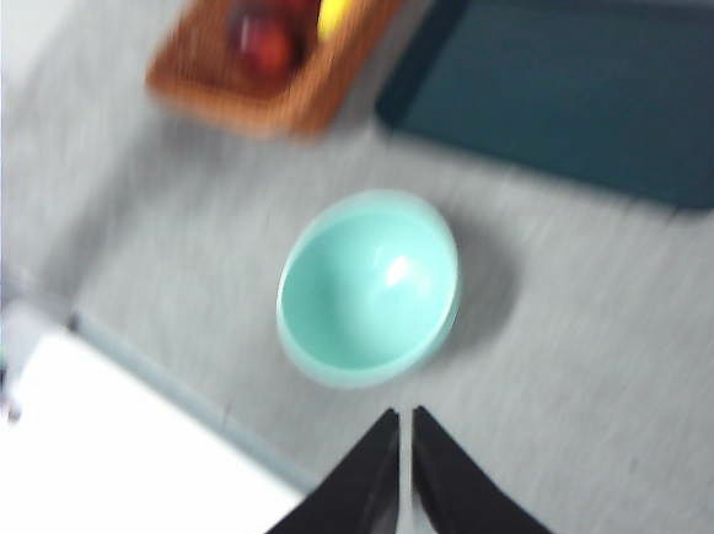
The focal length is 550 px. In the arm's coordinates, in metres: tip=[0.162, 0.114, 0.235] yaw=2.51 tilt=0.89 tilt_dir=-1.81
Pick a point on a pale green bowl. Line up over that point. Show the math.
Pale green bowl: at (366, 306)
Where the gripper would land: (566, 501)
Gap right in the picture ≈ -0.121 m
Gap up in the picture ≈ 0.130 m
Picture right, in the arm's axes = (cos(yaw), sin(yaw)) = (cos(2.51), sin(2.51)) = (-0.807, 0.590)
Picture up, in the arm's axes = (-sin(yaw), cos(yaw)) = (-0.590, -0.807)
Move = gap right · picture right + gap up · picture up = -0.121 · (-0.807, 0.590) + 0.130 · (-0.590, -0.807) = (0.021, -0.176) m
Target = tip + move = (0.162, 0.114) + (0.021, -0.176) = (0.183, -0.062) m
Length of the move = √(0.021² + (-0.176)²) = 0.177 m
Lined up to begin with (within 0.02 m)? 0.177 ≥ 0.02, so no
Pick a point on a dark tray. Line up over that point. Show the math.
Dark tray: at (643, 98)
Where the gripper would land: (566, 501)
Gap right in the picture ≈ 0.077 m
Gap up in the picture ≈ 0.245 m
Picture right, in the arm's axes = (cos(yaw), sin(yaw)) = (cos(2.51), sin(2.51)) = (-0.807, 0.590)
Picture up, in the arm's axes = (-sin(yaw), cos(yaw)) = (-0.590, -0.807)
Move = gap right · picture right + gap up · picture up = 0.077 · (-0.807, 0.590) + 0.245 · (-0.590, -0.807) = (-0.207, -0.152) m
Target = tip + move = (0.162, 0.114) + (-0.207, -0.152) = (-0.045, -0.038) m
Length of the move = √((-0.207)² + (-0.152)²) = 0.257 m
Lined up to begin with (within 0.02 m)? 0.257 ≥ 0.02, so no
